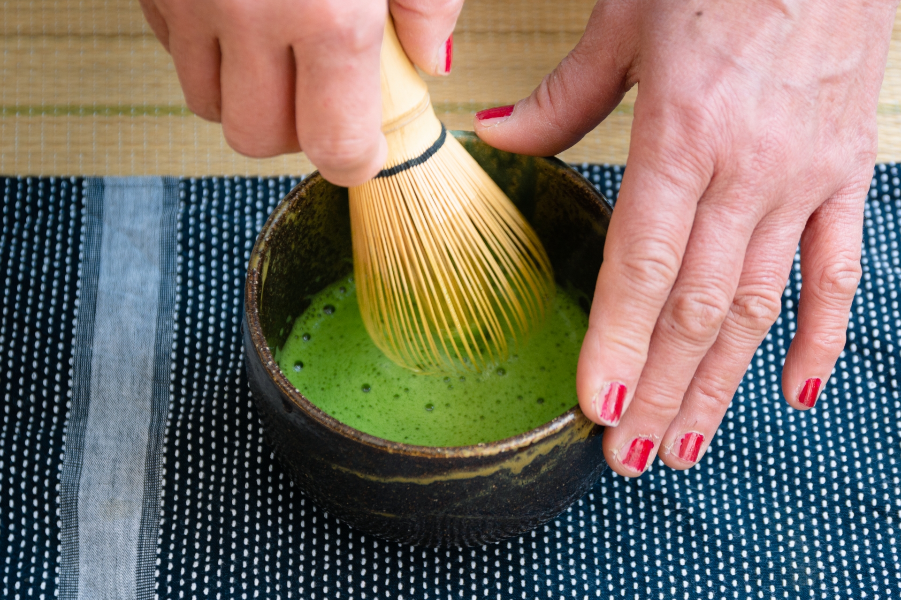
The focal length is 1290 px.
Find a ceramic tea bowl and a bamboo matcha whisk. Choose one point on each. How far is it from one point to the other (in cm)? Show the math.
Ceramic tea bowl: pixel (413, 469), depth ≈ 34.9 cm
Bamboo matcha whisk: pixel (439, 243), depth ≈ 39.6 cm
Offset across the image ≈ 6.4 cm
Depth offset = 39.6 - 34.9 = 4.7 cm
Total distance = √(offset across the image² + depth offset²) = √(6.4² + 4.7²) = 7.9 cm
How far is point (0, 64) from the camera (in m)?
0.527
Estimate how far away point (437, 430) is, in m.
0.418
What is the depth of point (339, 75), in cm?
31.8
